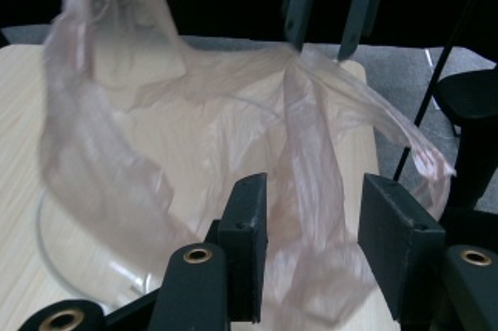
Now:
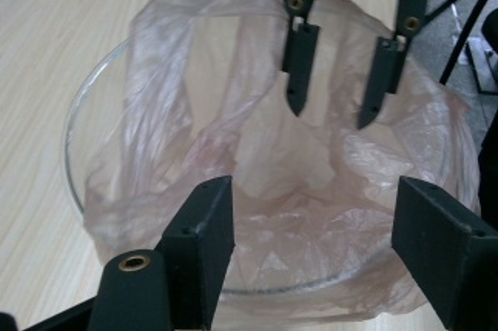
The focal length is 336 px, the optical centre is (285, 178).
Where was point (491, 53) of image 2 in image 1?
hidden
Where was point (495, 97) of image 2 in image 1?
hidden
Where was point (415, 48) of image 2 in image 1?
[394, 94]
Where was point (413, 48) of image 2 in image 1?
[393, 94]
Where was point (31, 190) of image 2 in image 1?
[44, 236]
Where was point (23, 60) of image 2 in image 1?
[41, 121]
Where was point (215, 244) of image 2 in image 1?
on the gripper
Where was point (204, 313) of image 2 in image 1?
on the gripper
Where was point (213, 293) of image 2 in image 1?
on the gripper
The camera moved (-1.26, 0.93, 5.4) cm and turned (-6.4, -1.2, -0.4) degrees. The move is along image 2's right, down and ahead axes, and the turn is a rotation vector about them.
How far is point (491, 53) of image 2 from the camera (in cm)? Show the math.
In image 1: hidden, so can't triangulate
Depth by eye ≈ 137.3 cm
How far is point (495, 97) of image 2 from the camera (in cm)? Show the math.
In image 1: hidden, so can't triangulate
Depth by eye ≈ 126.8 cm
